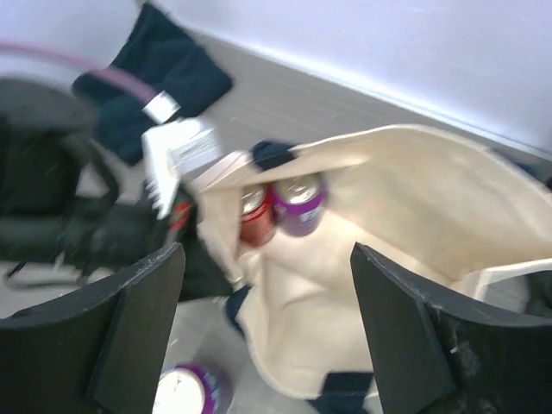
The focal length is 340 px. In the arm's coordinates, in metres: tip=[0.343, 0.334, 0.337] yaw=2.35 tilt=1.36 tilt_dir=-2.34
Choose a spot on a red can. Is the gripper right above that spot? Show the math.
Red can: at (256, 216)
Where the gripper would land: (287, 341)
Error right in the image ≈ -0.031 m
Error up in the image ≈ 0.126 m
Image right, in the arm's axes = (cos(yaw), sin(yaw)) = (cos(2.35), sin(2.35)) = (-0.703, 0.711)
Image up, in the arm's axes = (-sin(yaw), cos(yaw)) = (-0.711, -0.703)
Move = error right × image right + error up × image up = -0.031 × (-0.703, 0.711) + 0.126 × (-0.711, -0.703) = (-0.068, -0.111) m
Target = tip + move = (0.343, 0.334) + (-0.068, -0.111) = (0.275, 0.223) m
Distance to move = √((-0.068)² + (-0.111)²) = 0.130 m
Lined up (within 0.02 m)? 0.130 ≥ 0.02, so no
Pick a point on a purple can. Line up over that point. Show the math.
Purple can: at (299, 203)
Where the gripper would land: (287, 341)
Error right in the image ≈ 0.019 m
Error up in the image ≈ 0.129 m
Image right, in the arm's axes = (cos(yaw), sin(yaw)) = (cos(2.35), sin(2.35)) = (-0.703, 0.711)
Image up, in the arm's axes = (-sin(yaw), cos(yaw)) = (-0.711, -0.703)
Move = error right × image right + error up × image up = 0.019 × (-0.703, 0.711) + 0.129 × (-0.711, -0.703) = (-0.105, -0.077) m
Target = tip + move = (0.343, 0.334) + (-0.105, -0.077) = (0.238, 0.257) m
Distance to move = √((-0.105)² + (-0.077)²) = 0.130 m
Already lined up (within 0.02 m)? 0.130 ≥ 0.02, so no
